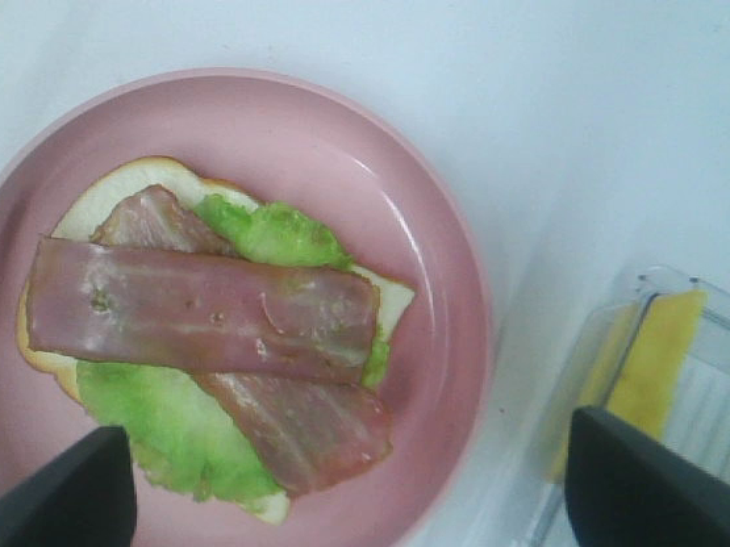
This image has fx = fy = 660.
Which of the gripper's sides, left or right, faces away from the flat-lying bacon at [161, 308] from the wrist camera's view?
right
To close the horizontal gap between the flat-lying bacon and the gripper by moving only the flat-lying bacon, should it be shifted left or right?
right
